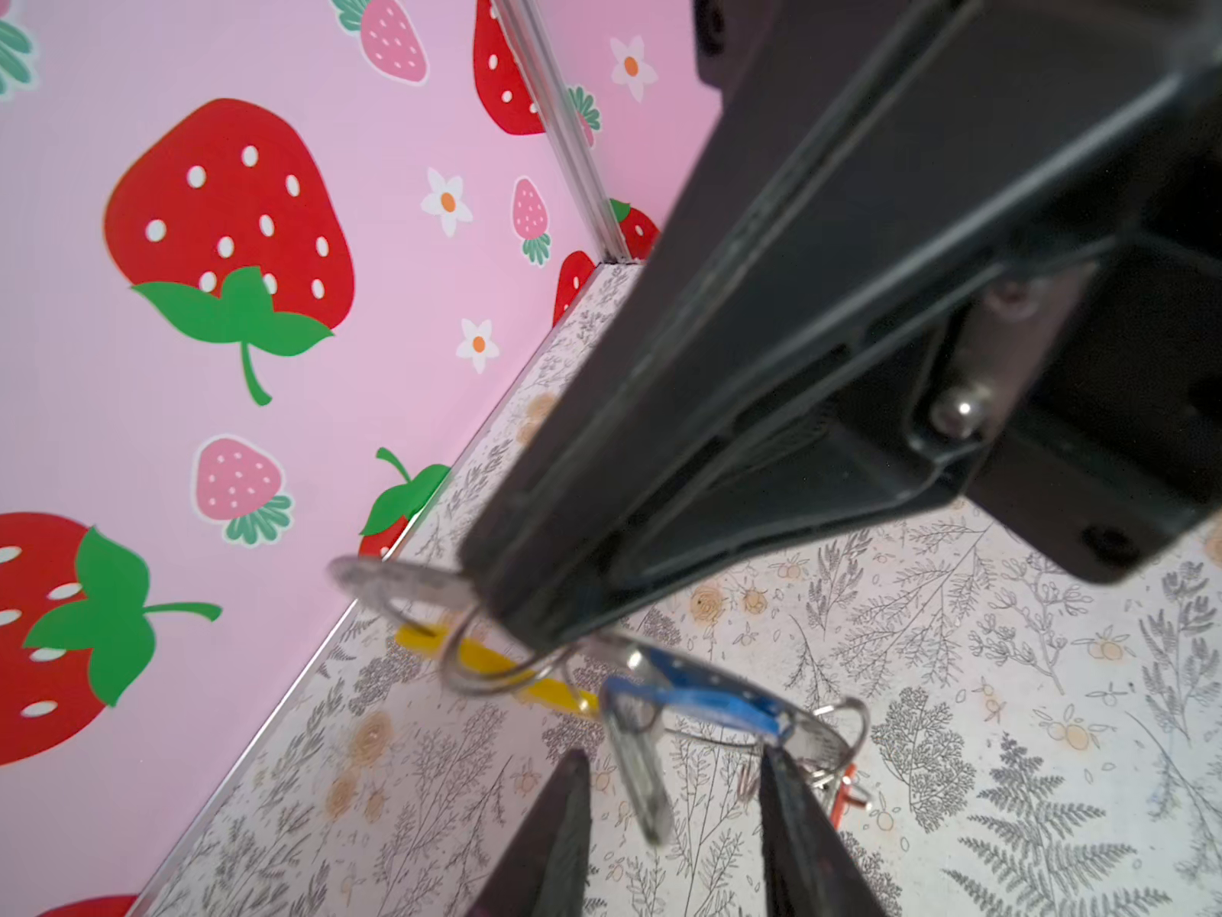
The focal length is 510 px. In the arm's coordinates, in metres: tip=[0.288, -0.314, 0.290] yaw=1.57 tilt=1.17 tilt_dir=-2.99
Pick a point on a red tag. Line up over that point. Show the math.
Red tag: at (842, 795)
Where the gripper would land: (830, 876)
Offset right in the picture ≈ 0.016 m
Offset up in the picture ≈ 0.035 m
Picture right, in the arm's axes = (cos(yaw), sin(yaw)) = (cos(1.57), sin(1.57)) = (0.001, 1.000)
Picture up, in the arm's axes = (-sin(yaw), cos(yaw)) = (-1.000, 0.001)
Move = offset right × picture right + offset up × picture up = 0.016 × (0.001, 1.000) + 0.035 × (-1.000, 0.001) = (-0.035, 0.016) m
Goal = tip + move = (0.288, -0.314) + (-0.035, 0.016) = (0.253, -0.298) m
Distance to move = √((-0.035)² + 0.016²) = 0.038 m
Lined up before the move (within 0.02 m)? 0.038 ≥ 0.02, so no
